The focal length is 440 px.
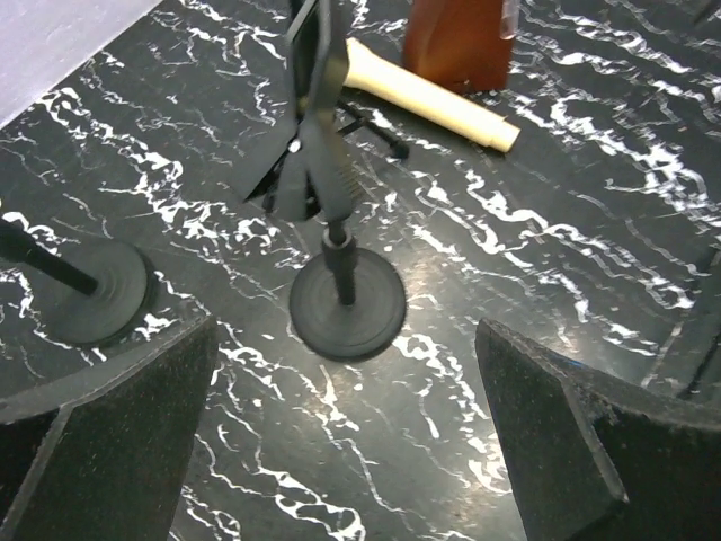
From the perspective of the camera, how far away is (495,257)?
429 millimetres

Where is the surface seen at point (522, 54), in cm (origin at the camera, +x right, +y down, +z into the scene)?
(20.1, -25.9, 51.6)

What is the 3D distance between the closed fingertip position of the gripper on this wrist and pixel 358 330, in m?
0.254

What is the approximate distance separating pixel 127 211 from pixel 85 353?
150 millimetres

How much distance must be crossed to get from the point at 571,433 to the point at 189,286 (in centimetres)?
40.0

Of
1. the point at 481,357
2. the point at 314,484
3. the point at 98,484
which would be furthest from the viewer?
the point at 314,484

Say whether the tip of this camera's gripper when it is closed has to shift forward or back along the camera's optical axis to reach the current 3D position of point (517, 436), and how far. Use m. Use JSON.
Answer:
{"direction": "back", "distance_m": 0.035}

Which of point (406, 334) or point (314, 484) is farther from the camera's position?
point (406, 334)

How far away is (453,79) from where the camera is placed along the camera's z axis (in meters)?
0.478

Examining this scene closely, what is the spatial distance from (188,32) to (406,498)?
57.9 cm

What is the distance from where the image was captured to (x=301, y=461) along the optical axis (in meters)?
0.372

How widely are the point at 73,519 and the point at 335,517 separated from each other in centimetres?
32.4

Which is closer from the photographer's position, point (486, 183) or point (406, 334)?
point (406, 334)

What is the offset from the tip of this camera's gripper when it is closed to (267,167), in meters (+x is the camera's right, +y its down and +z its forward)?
(-0.030, -0.058, 0.015)

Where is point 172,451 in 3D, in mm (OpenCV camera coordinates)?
(-46, 46, 113)

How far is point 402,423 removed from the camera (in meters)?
0.380

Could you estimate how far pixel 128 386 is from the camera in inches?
3.57

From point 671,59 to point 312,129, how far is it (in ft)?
1.818

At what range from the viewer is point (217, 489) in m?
0.367

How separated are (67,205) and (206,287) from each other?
0.620 feet

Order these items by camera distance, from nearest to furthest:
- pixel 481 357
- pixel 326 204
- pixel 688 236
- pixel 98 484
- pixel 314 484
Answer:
pixel 98 484
pixel 481 357
pixel 326 204
pixel 314 484
pixel 688 236

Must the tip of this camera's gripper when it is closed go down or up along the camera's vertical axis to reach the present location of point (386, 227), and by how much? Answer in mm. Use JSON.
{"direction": "up", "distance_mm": 65}

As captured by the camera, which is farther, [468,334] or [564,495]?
[468,334]

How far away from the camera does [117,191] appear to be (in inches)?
18.55

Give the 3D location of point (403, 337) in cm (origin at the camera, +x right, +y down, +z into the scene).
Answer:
(4.7, 5.8, 40.6)

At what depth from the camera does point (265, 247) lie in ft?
1.451

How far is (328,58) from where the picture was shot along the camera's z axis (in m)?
0.149
